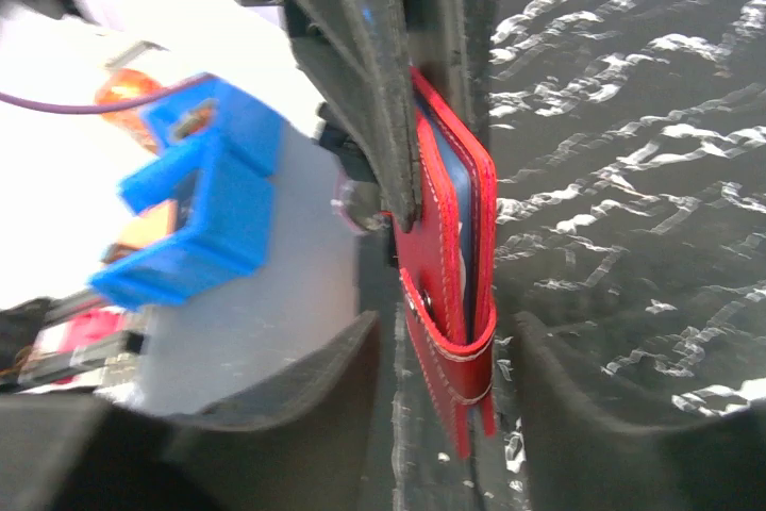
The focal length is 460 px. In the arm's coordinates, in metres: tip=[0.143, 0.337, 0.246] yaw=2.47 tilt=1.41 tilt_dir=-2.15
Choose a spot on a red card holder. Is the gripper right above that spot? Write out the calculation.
Red card holder: pixel (454, 359)
Going straight down, the gripper lands at: (445, 319)
Offset right in the image ≈ 0.017 m
Offset up in the image ≈ -0.023 m
Image right, in the arm's axes = (cos(yaw), sin(yaw)) = (cos(2.47), sin(2.47)) = (-0.783, 0.622)
Image up, in the arm's axes = (-sin(yaw), cos(yaw)) = (-0.622, -0.783)
Move = offset right × image right + offset up × image up = 0.017 × (-0.783, 0.622) + (-0.023) × (-0.622, -0.783) = (0.001, 0.029) m
Target = tip + move = (0.143, 0.337) + (0.001, 0.029) = (0.144, 0.366) m
Distance to move = √(0.001² + 0.029²) = 0.029 m
Lined up (within 0.02 m)? 0.029 ≥ 0.02, so no
